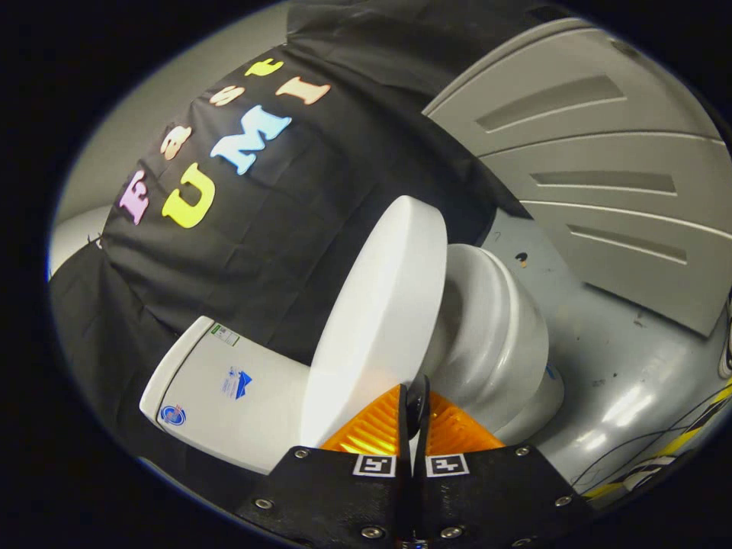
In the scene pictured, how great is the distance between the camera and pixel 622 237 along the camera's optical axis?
0.177 metres

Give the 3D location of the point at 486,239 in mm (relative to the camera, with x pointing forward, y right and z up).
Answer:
(942, 491, 175)

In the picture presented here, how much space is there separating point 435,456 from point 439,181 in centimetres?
102.2

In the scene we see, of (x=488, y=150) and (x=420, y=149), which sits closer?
(x=488, y=150)

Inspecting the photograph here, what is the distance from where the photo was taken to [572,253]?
0.329 meters

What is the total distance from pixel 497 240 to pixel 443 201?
0.282 m

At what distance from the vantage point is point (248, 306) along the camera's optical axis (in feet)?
3.285

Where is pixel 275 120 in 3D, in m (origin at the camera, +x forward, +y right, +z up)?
(0.861, -0.453, 0.785)

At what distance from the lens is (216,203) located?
3.086ft

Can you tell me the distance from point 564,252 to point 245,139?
1265mm

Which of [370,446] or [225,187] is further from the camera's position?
[225,187]

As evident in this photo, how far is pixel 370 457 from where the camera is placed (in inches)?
2.50

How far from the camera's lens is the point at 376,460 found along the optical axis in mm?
62

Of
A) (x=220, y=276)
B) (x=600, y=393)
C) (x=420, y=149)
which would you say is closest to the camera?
(x=600, y=393)

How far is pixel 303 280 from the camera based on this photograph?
98.5 centimetres

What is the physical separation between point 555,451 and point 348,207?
1040mm

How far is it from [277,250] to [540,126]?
0.961m

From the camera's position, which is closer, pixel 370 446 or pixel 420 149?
pixel 370 446

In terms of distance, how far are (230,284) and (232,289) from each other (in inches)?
0.92

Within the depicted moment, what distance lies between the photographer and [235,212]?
37.05 inches

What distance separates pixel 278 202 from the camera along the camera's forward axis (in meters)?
0.927

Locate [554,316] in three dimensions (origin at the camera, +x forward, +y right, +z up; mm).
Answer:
(451, 431, -111)

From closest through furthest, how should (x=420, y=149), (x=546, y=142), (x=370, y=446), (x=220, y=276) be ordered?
(x=370, y=446) < (x=546, y=142) < (x=420, y=149) < (x=220, y=276)
